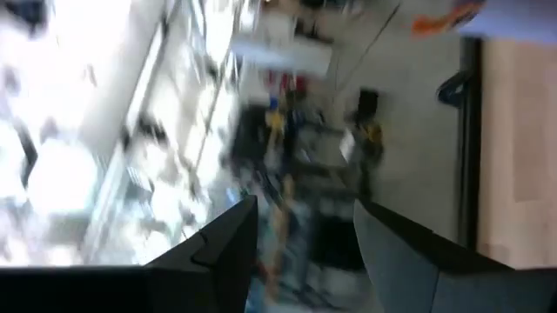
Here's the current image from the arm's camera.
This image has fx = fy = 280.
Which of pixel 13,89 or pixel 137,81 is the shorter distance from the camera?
pixel 13,89
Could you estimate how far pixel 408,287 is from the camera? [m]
0.07
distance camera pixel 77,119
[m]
2.47
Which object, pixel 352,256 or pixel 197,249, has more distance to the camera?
pixel 352,256
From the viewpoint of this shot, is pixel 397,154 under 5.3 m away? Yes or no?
yes
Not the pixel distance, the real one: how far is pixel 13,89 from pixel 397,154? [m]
3.03
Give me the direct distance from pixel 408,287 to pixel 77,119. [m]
3.05
